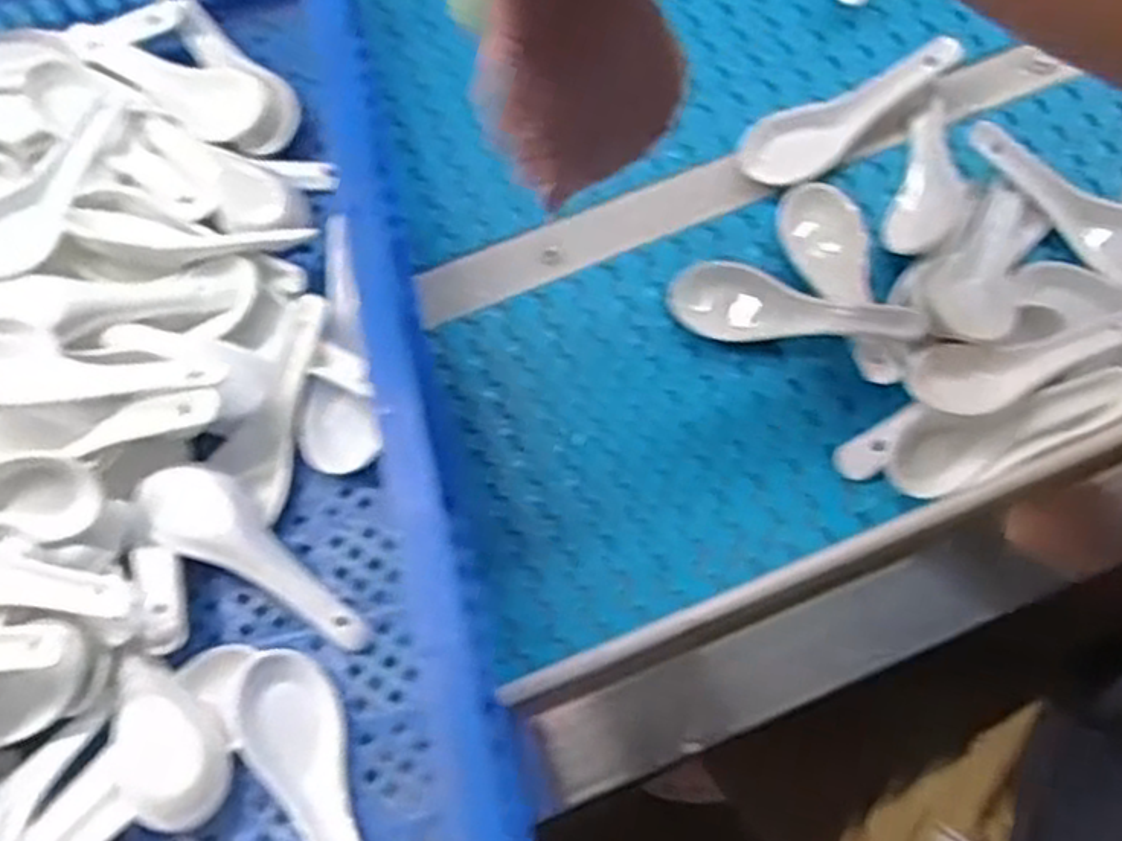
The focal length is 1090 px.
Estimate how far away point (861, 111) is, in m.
0.563
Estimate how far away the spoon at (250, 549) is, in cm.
47.7
